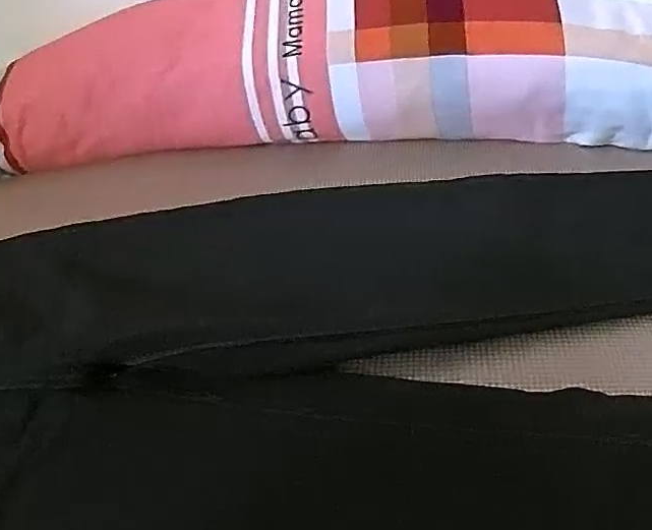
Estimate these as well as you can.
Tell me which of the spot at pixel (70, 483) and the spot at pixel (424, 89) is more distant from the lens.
The spot at pixel (424, 89) is more distant.
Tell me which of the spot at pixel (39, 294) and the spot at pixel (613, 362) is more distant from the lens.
The spot at pixel (39, 294) is more distant.
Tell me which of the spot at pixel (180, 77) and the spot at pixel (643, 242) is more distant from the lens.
The spot at pixel (180, 77) is more distant.
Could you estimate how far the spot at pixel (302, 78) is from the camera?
It's roughly 52.2 centimetres from the lens.
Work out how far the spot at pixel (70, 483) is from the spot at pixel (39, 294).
They're about 15.1 centimetres apart.
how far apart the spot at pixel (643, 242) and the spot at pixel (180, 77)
It comes to 41.1 centimetres.
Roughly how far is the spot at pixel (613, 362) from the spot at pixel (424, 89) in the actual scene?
Roughly 29.7 centimetres.
